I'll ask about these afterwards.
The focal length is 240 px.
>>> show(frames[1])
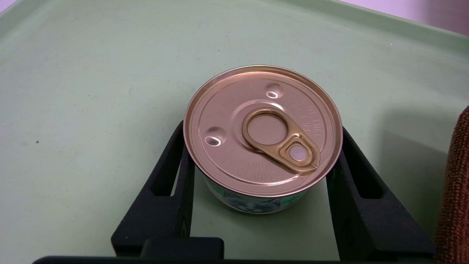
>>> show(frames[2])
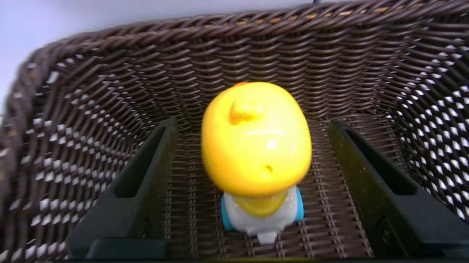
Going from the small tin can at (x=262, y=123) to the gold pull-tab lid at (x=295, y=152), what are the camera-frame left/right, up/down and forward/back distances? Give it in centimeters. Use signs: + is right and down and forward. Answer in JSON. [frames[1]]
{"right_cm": 1.2, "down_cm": 1.2, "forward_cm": -0.8}
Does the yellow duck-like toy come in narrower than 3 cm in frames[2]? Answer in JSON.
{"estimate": false}
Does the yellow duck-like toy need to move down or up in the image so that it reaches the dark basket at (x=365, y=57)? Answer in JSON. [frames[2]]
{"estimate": "up"}
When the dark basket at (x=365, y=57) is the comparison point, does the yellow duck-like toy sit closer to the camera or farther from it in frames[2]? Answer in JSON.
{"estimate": "closer"}
